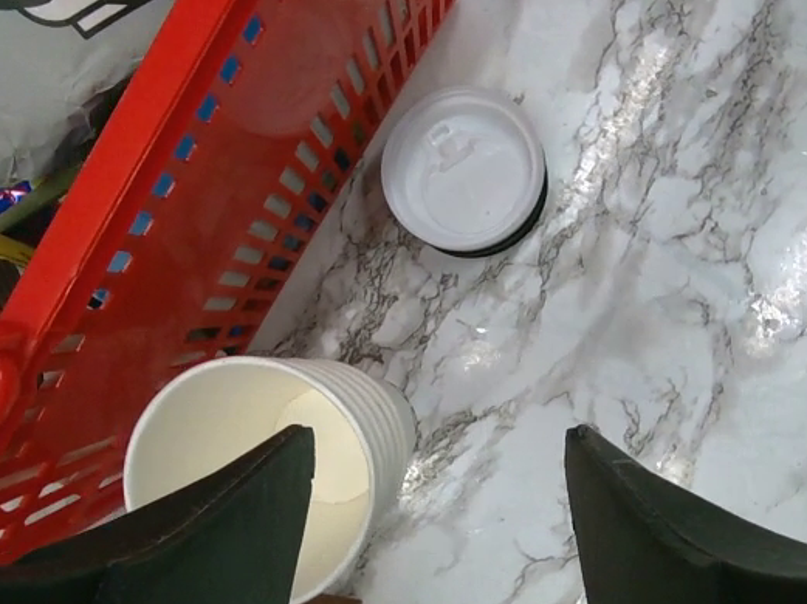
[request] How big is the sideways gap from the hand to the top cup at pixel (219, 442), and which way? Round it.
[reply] Left: 10 cm.
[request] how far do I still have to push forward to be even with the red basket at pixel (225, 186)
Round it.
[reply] Approx. 13 cm.
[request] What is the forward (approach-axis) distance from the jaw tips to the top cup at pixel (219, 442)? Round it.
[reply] Approx. 6 cm.
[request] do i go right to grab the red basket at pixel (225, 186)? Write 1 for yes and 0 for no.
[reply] 0
